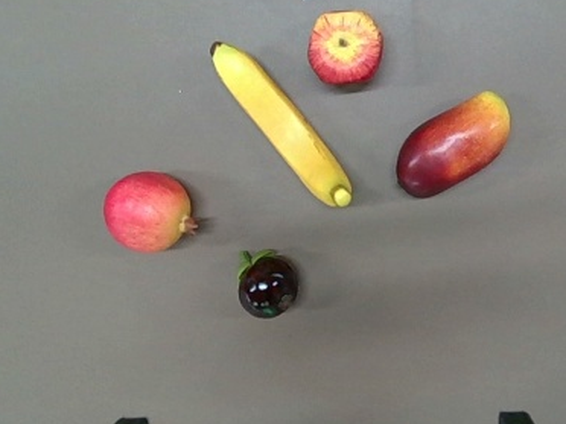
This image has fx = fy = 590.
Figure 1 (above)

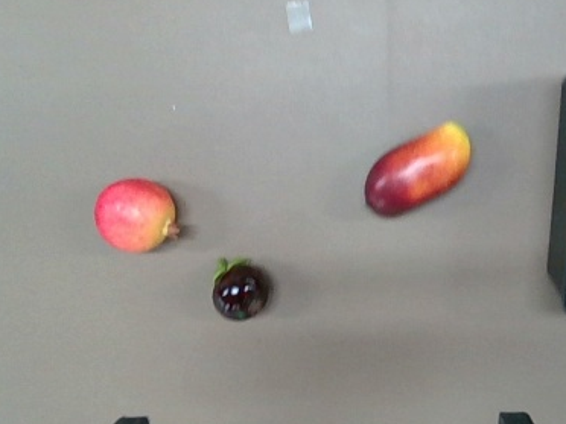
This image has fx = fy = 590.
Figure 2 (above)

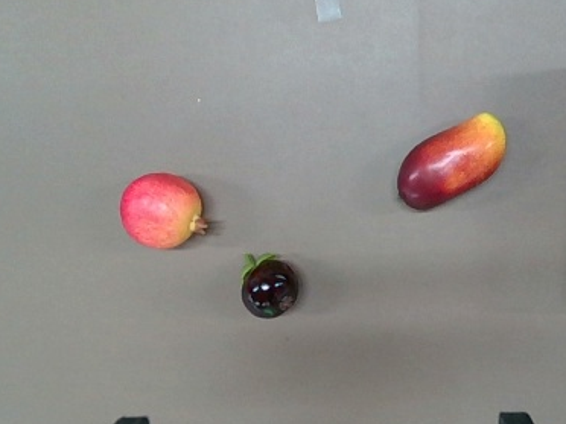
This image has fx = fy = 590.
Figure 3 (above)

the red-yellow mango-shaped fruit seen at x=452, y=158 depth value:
0.56 metres
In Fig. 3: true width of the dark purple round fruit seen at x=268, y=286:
0.06 metres
